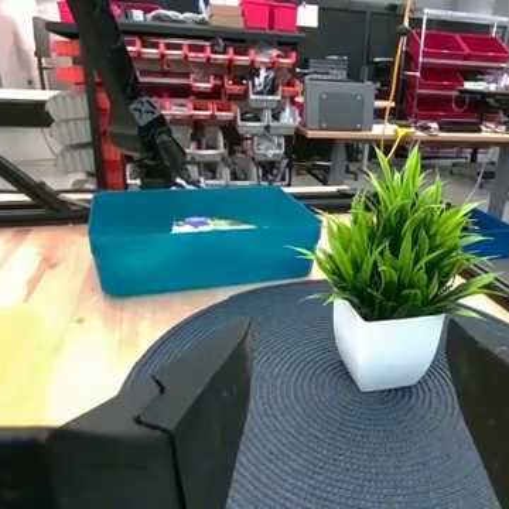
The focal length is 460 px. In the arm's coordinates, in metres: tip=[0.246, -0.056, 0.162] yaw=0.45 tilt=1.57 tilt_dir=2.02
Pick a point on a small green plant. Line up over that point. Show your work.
Small green plant: at (398, 269)
Spot straight below the gripper: below the picture
Gap right in the picture ≈ 0.054 m
Gap up in the picture ≈ 0.195 m
Picture right, in the arm's axes = (cos(yaw), sin(yaw)) = (cos(0.45), sin(0.45)) = (0.900, 0.435)
Picture up, in the arm's axes = (-sin(yaw), cos(yaw)) = (-0.435, 0.900)
Move = gap right · picture right + gap up · picture up = 0.054 · (0.900, 0.435) + 0.195 · (-0.435, 0.900) = (-0.036, 0.199) m
Target = tip + move = (0.246, -0.056) + (-0.036, 0.199) = (0.210, 0.143) m
Distance to move = √((-0.036)² + 0.199²) = 0.202 m
Lined up to begin with (within 0.02 m)? 0.202 ≥ 0.02, so no
